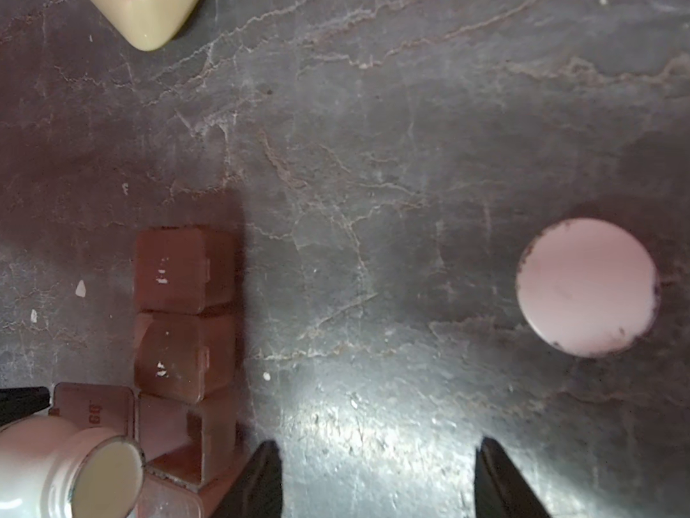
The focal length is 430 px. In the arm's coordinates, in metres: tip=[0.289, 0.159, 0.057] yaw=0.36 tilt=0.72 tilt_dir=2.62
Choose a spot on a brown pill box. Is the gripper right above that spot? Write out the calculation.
Brown pill box: pixel (184, 259)
Spot straight below the gripper: (439, 405)
Error right in the picture ≈ -0.085 m
Error up in the picture ≈ 0.043 m
Picture right, in the arm's axes = (cos(yaw), sin(yaw)) = (cos(0.36), sin(0.36)) = (0.936, 0.352)
Picture up, in the arm's axes = (-sin(yaw), cos(yaw)) = (-0.352, 0.936)
Move = error right × picture right + error up × picture up = -0.085 × (0.936, 0.352) + 0.043 × (-0.352, 0.936) = (-0.095, 0.010) m
Target = tip + move = (0.289, 0.159) + (-0.095, 0.010) = (0.194, 0.169) m
Length of the move = √((-0.095)² + 0.010²) = 0.096 m
Lined up (within 0.02 m)? 0.096 ≥ 0.02, so no
